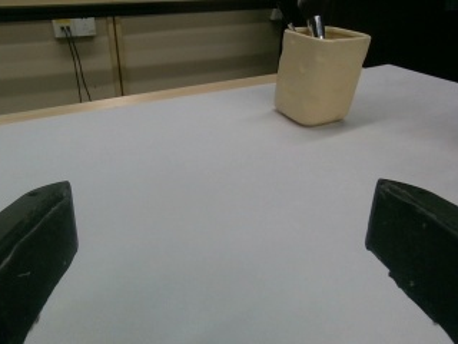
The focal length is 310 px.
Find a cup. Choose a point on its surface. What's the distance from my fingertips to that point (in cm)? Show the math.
Where the fingertips would meet: at (217, 193), depth ≈ 11.4 cm
Cup: at (319, 76), depth ≈ 36.3 cm
Ahead = object depth - fingertip depth = 36.3 - 11.4 = 24.9 cm
Right of the fingertips ≈ 14.2 cm
Down from the fingertips ≈ -12.0 cm
Straight-line distance = √(ahead² + right² + down²) = √(24.9² + 14.2² + (-12.0)²) = 31.1 cm
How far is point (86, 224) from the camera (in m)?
0.255
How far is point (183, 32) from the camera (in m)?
1.556
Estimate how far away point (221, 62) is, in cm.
173.1
